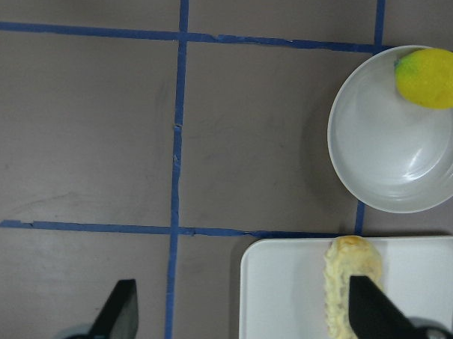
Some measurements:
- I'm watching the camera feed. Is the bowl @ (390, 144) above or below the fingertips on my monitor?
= above
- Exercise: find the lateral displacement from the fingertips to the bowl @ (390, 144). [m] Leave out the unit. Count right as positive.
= 0.209
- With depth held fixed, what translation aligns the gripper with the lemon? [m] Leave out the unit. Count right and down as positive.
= 0.214, -0.127
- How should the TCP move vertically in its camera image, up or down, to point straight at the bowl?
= up
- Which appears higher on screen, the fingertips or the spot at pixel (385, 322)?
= the fingertips
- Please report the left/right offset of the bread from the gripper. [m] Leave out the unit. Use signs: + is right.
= 0.149
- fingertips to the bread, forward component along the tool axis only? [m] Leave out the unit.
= 0.244
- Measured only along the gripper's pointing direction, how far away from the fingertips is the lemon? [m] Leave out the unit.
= 0.232
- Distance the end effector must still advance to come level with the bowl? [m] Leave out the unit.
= 0.287
